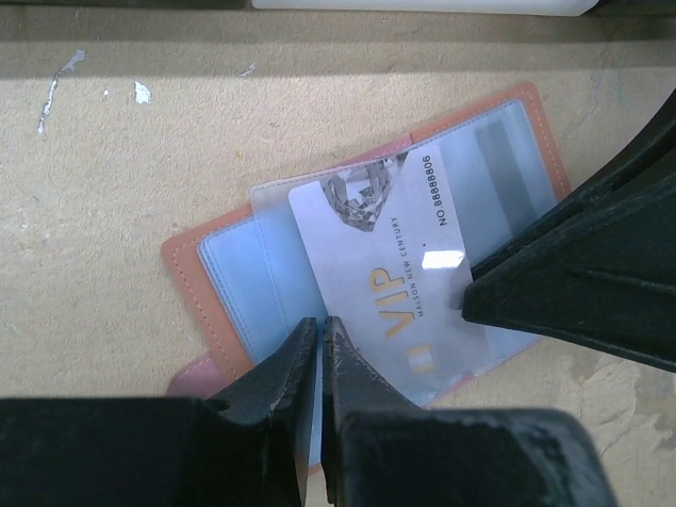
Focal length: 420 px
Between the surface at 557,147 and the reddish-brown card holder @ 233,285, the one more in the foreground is the reddish-brown card holder @ 233,285.
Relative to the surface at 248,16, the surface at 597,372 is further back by 2 in.
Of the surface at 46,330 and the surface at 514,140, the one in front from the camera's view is the surface at 46,330.
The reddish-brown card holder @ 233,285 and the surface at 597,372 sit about 7 in from each other.
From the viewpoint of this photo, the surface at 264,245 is 6 in away.
